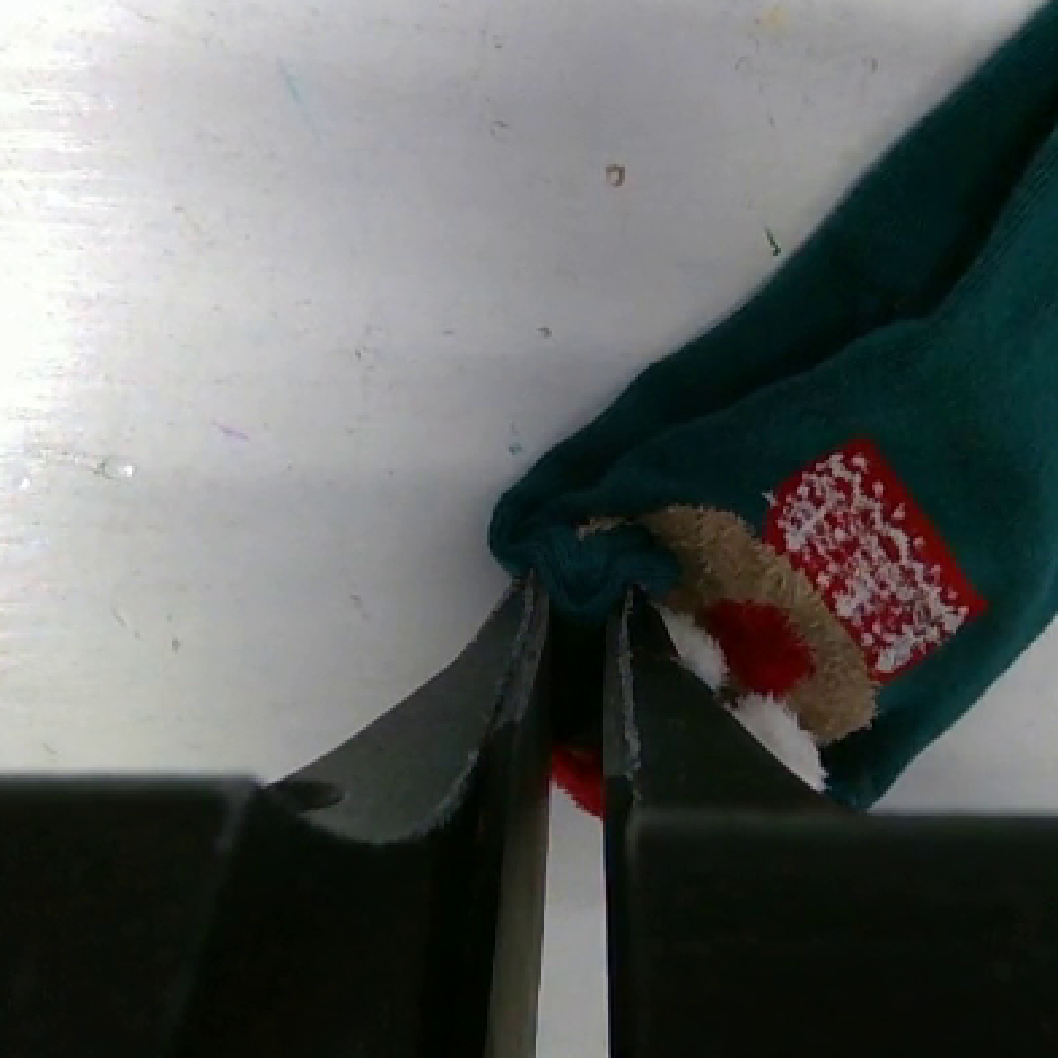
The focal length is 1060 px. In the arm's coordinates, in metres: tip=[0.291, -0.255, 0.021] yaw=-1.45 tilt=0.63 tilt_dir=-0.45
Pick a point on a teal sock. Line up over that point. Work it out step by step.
Teal sock: pixel (905, 235)
Spot straight below the gripper: (559, 566)
Error right in the image ≈ 0.050 m
Error up in the image ≈ 0.048 m
Image right, in the arm's axes = (cos(yaw), sin(yaw)) = (cos(-1.45), sin(-1.45)) = (0.121, -0.993)
Image up, in the arm's axes = (-sin(yaw), cos(yaw)) = (0.993, 0.121)
Move = error right × image right + error up × image up = 0.050 × (0.121, -0.993) + 0.048 × (0.993, 0.121) = (0.054, -0.044) m
Target = tip + move = (0.291, -0.255) + (0.054, -0.044) = (0.345, -0.299) m
Distance to move = √(0.054² + (-0.044)²) = 0.070 m
Lined up before the move (within 0.02 m)? 0.070 ≥ 0.02, so no
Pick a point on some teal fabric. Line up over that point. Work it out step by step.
Teal fabric: pixel (1048, 324)
Spot straight below the gripper: (559, 566)
Error right in the image ≈ 0.074 m
Error up in the image ≈ 0.034 m
Image right, in the arm's axes = (cos(yaw), sin(yaw)) = (cos(-1.45), sin(-1.45)) = (0.121, -0.993)
Image up, in the arm's axes = (-sin(yaw), cos(yaw)) = (0.993, 0.121)
Move = error right × image right + error up × image up = 0.074 × (0.121, -0.993) + 0.034 × (0.993, 0.121) = (0.043, -0.069) m
Target = tip + move = (0.291, -0.255) + (0.043, -0.069) = (0.334, -0.324) m
Distance to move = √(0.043² + (-0.069)²) = 0.081 m
Lined up before the move (within 0.02 m)? 0.081 ≥ 0.02, so no
